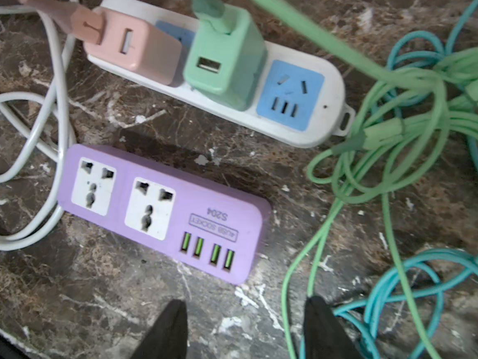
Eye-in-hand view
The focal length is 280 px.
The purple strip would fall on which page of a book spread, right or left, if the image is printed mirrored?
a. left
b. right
b. right
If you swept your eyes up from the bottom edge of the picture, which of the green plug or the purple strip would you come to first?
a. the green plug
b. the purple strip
b. the purple strip
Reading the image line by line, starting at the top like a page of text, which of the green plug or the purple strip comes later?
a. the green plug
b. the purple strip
b. the purple strip
